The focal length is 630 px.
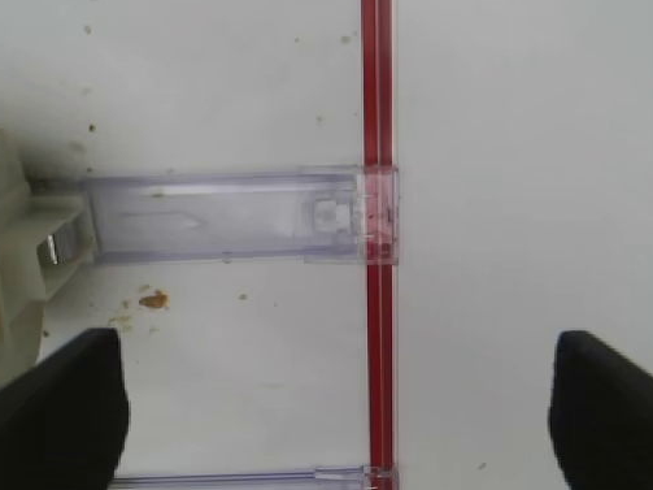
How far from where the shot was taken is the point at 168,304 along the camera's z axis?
25.7 centimetres

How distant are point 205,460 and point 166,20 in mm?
185

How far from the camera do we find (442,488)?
0.958ft

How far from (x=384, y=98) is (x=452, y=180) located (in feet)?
0.132

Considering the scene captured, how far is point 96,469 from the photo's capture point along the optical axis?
0.362 ft

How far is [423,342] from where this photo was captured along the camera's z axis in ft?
0.861

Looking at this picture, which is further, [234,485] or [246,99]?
[234,485]

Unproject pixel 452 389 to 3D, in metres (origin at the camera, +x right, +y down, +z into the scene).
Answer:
(0.053, 0.060, 0.271)

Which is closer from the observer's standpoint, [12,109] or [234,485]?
[12,109]

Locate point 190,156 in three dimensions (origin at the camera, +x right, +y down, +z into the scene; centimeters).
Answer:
(-5.0, -3.3, 23.3)

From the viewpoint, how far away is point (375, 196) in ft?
0.780

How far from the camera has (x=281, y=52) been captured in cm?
21.7

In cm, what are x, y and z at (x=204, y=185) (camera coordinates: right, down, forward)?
(-4.6, -2.2, 23.7)

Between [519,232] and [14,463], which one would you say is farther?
[519,232]

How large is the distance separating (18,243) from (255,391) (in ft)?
0.385

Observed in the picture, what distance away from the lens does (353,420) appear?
0.278 meters

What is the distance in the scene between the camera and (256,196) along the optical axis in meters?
0.238

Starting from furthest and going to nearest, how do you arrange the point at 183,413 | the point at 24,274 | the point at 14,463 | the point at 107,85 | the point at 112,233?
1. the point at 183,413
2. the point at 112,233
3. the point at 107,85
4. the point at 24,274
5. the point at 14,463

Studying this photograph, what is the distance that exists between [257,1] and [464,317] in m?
0.144

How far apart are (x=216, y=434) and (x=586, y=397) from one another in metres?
0.205

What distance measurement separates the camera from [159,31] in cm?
21.5

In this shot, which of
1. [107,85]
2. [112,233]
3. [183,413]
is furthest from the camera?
[183,413]
